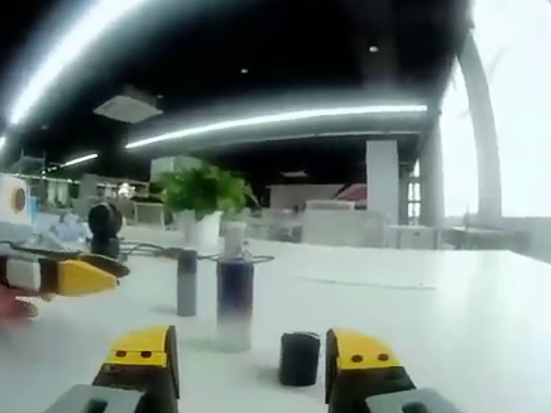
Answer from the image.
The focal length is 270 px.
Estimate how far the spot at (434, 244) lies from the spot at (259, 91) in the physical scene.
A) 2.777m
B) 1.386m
A) 2.777m
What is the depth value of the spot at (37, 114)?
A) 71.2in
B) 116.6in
B) 116.6in
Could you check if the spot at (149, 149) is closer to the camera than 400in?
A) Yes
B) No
A) Yes
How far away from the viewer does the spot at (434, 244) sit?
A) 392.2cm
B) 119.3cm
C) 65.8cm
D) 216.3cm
D) 216.3cm
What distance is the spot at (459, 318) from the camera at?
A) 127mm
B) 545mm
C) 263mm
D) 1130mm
C) 263mm
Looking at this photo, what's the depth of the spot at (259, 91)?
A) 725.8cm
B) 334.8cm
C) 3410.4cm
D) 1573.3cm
B) 334.8cm
